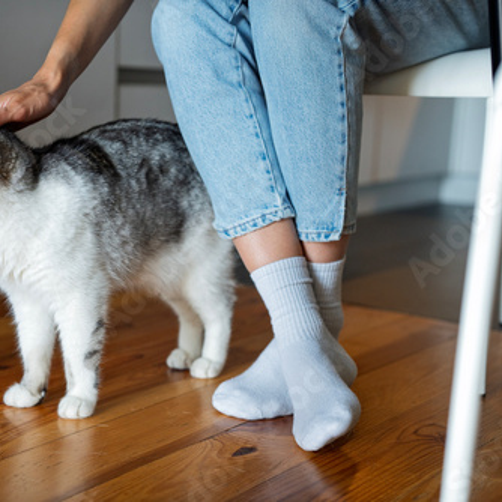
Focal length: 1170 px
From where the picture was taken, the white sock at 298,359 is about 1.59 m away.
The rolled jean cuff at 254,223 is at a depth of 1.61 m.
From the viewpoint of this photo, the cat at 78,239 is 1.70 m away.
